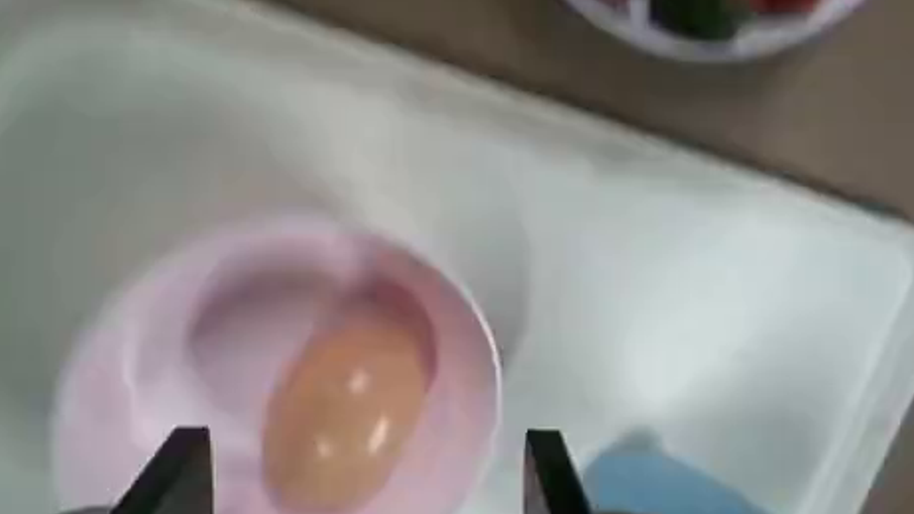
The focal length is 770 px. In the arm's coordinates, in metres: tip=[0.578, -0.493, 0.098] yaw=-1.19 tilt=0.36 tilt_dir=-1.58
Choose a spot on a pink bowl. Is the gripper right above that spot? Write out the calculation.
Pink bowl: pixel (129, 342)
Where the gripper would land: (306, 331)
Gap right in the picture ≈ -0.047 m
Gap up in the picture ≈ 0.006 m
Picture right, in the arm's axes = (cos(yaw), sin(yaw)) = (cos(-1.19), sin(-1.19)) = (0.372, -0.928)
Picture up, in the arm's axes = (-sin(yaw), cos(yaw)) = (0.928, 0.372)
Move = gap right × picture right + gap up × picture up = -0.047 × (0.372, -0.928) + 0.006 × (0.928, 0.372) = (-0.012, 0.046) m
New position = tip + move = (0.578, -0.493) + (-0.012, 0.046) = (0.566, -0.447) m
Length of the move = √((-0.012)² + 0.046²) = 0.048 m
Lined up (within 0.02 m)? 0.048 ≥ 0.02, so no
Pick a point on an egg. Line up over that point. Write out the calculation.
Egg: pixel (343, 413)
Where the gripper would land: (306, 331)
Gap right in the picture ≈ 0.006 m
Gap up in the picture ≈ -0.017 m
Picture right, in the arm's axes = (cos(yaw), sin(yaw)) = (cos(-1.19), sin(-1.19)) = (0.372, -0.928)
Picture up, in the arm's axes = (-sin(yaw), cos(yaw)) = (0.928, 0.372)
Move = gap right × picture right + gap up × picture up = 0.006 × (0.372, -0.928) + (-0.017) × (0.928, 0.372) = (-0.014, -0.012) m
New position = tip + move = (0.578, -0.493) + (-0.014, -0.012) = (0.564, -0.505) m
Length of the move = √((-0.014)² + (-0.012)²) = 0.018 m
Lined up already (within 0.02 m)? 0.018 < 0.02, so yes
